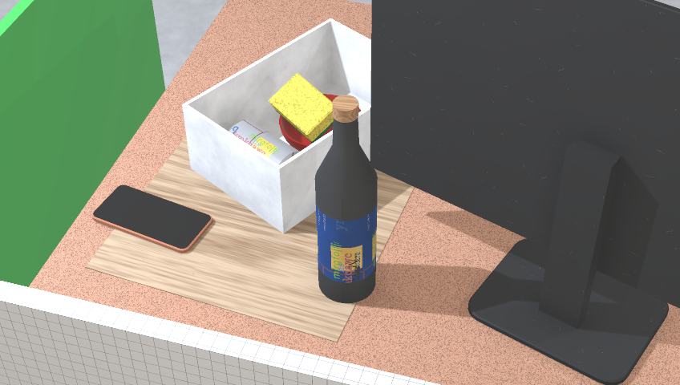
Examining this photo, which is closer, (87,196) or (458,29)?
(458,29)

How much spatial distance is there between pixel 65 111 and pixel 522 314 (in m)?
0.89

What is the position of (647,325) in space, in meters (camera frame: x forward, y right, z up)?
(1.365, 0.389, -0.168)

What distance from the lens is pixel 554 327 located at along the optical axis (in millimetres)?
1364

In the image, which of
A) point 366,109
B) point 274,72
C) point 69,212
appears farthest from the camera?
point 69,212

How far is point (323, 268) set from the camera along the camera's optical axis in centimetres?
138.5

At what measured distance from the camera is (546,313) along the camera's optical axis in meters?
1.38

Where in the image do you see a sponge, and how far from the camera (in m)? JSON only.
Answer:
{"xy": [304, 107], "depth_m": 1.575}

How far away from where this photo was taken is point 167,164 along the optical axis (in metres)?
1.61

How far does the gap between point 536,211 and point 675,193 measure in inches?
7.60

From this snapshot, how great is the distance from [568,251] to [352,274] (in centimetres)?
27.1

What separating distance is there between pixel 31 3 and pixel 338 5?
0.54 metres

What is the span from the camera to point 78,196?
1.95 m

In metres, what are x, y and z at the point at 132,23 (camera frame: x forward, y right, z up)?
(2.029, -0.389, 0.317)

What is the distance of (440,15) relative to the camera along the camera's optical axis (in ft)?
4.06

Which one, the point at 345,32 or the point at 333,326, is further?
the point at 345,32

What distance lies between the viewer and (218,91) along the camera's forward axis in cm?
156.2

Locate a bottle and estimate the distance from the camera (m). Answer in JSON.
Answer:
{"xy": [346, 211], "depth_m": 1.296}

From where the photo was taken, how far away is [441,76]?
1290 mm
